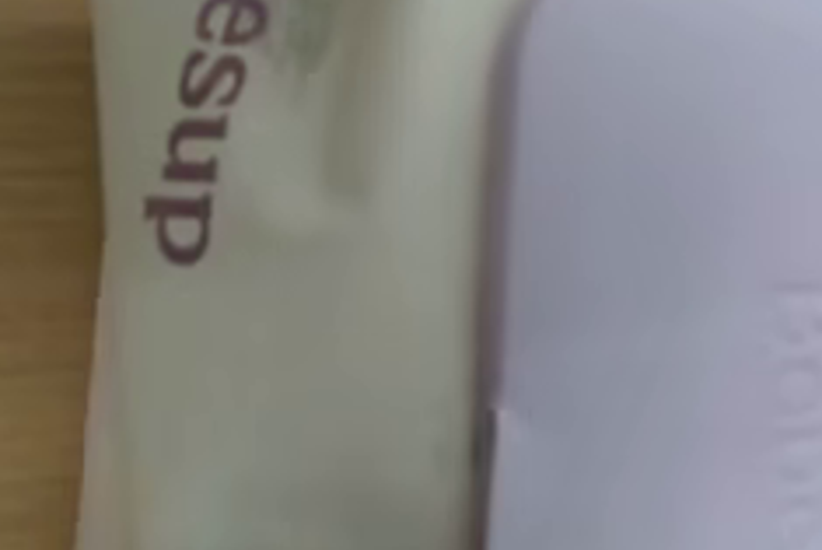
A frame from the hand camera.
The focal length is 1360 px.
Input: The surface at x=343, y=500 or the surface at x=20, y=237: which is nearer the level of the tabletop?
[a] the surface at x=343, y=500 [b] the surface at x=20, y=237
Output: [b] the surface at x=20, y=237
